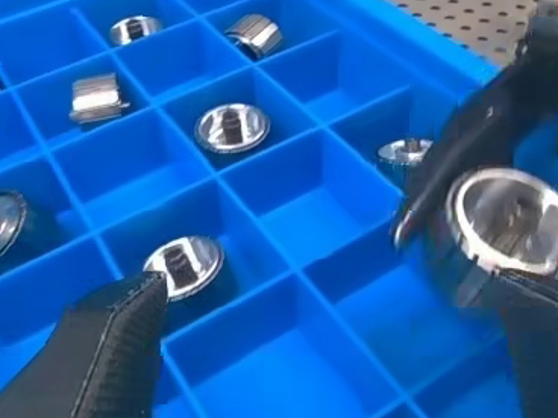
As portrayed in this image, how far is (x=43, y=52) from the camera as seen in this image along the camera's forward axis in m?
0.332

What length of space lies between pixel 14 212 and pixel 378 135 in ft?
0.533

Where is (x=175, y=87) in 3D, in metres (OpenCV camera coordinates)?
(-0.058, -0.067, 0.331)

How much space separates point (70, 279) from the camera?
0.730ft

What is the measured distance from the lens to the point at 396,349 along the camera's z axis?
211 millimetres

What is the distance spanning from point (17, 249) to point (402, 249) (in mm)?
159

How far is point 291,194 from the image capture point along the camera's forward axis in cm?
26.5

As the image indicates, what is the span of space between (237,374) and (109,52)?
0.183 metres

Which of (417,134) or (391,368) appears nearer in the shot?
(391,368)

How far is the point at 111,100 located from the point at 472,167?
182mm

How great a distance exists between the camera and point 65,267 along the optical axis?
0.719ft

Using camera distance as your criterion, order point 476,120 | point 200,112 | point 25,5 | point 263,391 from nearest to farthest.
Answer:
point 476,120 < point 263,391 < point 200,112 < point 25,5

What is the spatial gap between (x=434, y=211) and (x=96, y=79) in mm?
197

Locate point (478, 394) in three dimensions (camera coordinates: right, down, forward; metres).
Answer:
(0.066, 0.062, 0.194)

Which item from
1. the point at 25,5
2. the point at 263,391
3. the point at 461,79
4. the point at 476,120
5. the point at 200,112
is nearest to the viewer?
the point at 476,120

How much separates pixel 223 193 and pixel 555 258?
0.128 metres

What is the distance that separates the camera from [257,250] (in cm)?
22.5

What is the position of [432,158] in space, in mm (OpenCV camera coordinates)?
(43, -14, 167)

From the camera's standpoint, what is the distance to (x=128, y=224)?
0.225 m

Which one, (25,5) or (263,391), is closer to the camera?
(263,391)

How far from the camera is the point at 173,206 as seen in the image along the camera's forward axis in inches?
9.17

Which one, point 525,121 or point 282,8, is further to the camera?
point 282,8

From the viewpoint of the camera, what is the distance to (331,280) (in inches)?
8.62
